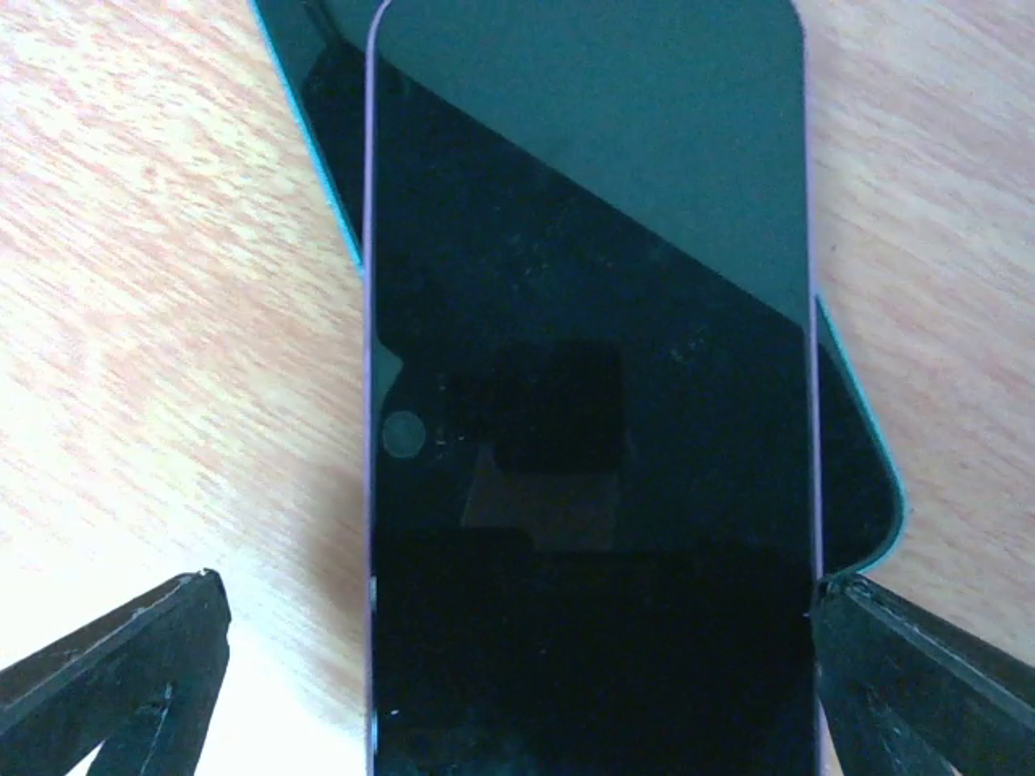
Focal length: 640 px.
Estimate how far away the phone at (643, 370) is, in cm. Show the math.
Actual size ≈ 7.9 cm
Edges: (369, 412), (837, 341)
Apparent size = sqrt((837 - 369)^2 + (412 - 341)^2) = 473 px
Distance from the camera = focal length * actual size / apparent size = 640 * 7.9 / 473 = 10.7 cm
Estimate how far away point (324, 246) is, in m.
0.119
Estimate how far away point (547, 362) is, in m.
0.104
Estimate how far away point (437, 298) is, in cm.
10.4
